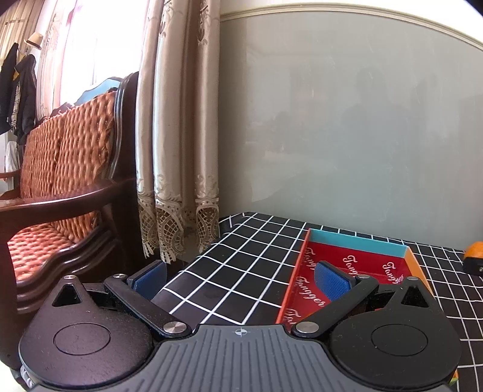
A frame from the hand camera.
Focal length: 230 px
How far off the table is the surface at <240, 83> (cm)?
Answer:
Its height is 31.3 centimetres.
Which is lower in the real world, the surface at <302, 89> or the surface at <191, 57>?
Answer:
It's the surface at <302, 89>.
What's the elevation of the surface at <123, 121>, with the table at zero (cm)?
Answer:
Its height is 22.3 centimetres.
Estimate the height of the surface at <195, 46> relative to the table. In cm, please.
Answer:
It's 40.5 centimetres up.
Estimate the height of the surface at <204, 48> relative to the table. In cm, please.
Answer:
It's 39.4 centimetres up.
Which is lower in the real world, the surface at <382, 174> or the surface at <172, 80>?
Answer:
It's the surface at <382, 174>.
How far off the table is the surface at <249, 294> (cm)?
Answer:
Its height is 0.0 centimetres.
